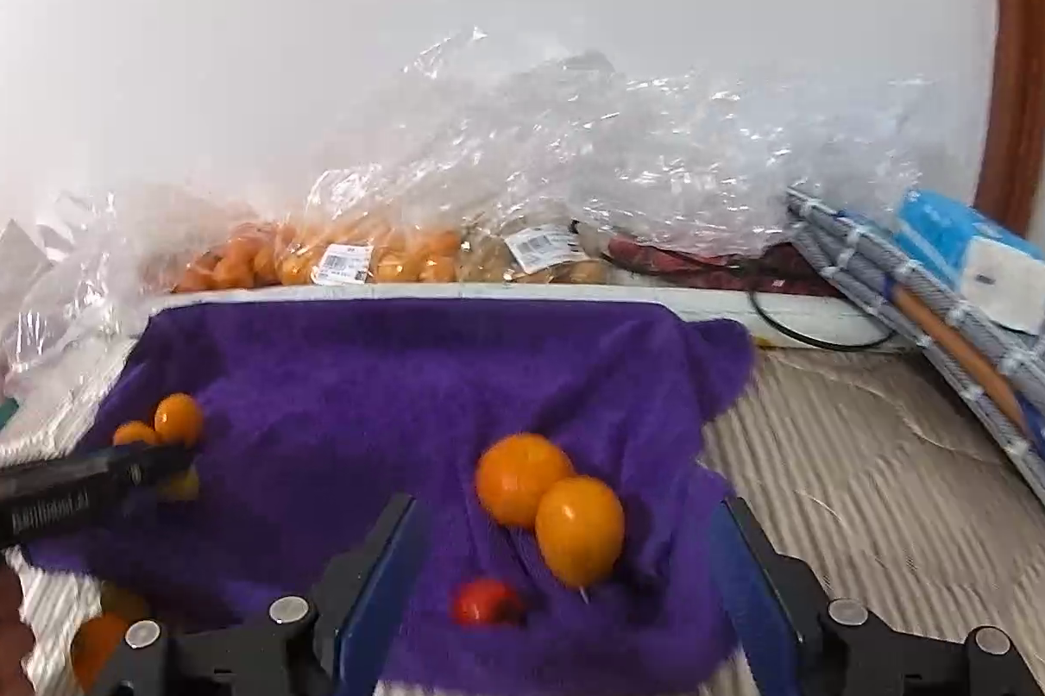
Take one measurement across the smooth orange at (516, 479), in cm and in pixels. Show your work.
Real size ~ 3.8 cm
Endpoints: (490, 514), (546, 439)
Size in pixels = sqrt((546 - 490)**2 + (514 - 439)**2) = 94 px
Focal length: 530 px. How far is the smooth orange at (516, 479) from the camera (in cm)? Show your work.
Distance = focal length * real size / size in pixels = 530 * 3.8 / 94 = 21.4 cm
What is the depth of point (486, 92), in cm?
40.1
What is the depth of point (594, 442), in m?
0.254
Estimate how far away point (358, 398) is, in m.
0.287
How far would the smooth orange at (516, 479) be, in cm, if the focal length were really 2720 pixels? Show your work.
Distance = focal length * real size / size in pixels = 2720 * 3.8 / 94 = 110.0 cm
